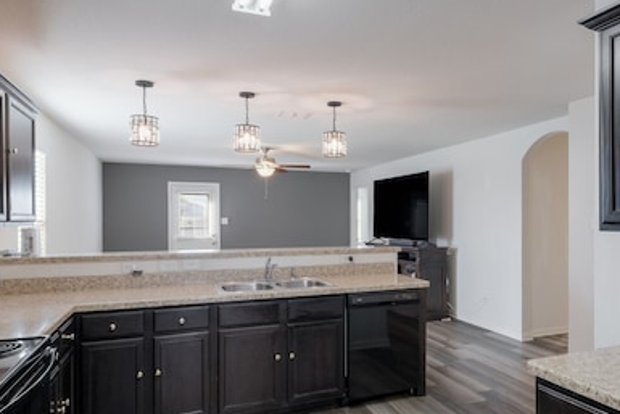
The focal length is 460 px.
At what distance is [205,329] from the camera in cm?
308

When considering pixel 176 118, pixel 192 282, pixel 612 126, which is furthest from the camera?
pixel 176 118

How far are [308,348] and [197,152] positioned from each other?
16.2 ft

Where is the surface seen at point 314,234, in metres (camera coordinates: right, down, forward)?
(0.16, 0.60, 9.95)

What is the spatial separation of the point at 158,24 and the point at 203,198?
22.9 feet

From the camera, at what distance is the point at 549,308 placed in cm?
518

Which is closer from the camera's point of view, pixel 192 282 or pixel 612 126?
pixel 612 126

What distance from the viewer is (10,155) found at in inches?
121

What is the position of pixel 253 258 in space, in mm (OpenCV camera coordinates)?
(-431, 418, 3761)

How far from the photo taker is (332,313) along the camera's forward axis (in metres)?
3.31

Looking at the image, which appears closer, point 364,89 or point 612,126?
point 612,126

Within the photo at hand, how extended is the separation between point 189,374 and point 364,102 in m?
2.62

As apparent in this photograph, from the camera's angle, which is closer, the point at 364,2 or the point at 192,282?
the point at 364,2

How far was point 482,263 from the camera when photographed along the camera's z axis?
572cm

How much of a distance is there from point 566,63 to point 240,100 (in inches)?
104

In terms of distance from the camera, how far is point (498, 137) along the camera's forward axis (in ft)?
17.8

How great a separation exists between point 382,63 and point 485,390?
2.72 m

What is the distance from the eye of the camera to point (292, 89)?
3777 mm

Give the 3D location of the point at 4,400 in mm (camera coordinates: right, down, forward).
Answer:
(-1009, 650, 1656)

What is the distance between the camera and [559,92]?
11.8 feet

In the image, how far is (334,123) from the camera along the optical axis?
192 inches

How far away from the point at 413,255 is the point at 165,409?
4226mm

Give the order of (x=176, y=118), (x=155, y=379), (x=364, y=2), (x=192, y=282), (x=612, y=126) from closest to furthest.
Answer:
(x=612, y=126) < (x=364, y=2) < (x=155, y=379) < (x=192, y=282) < (x=176, y=118)
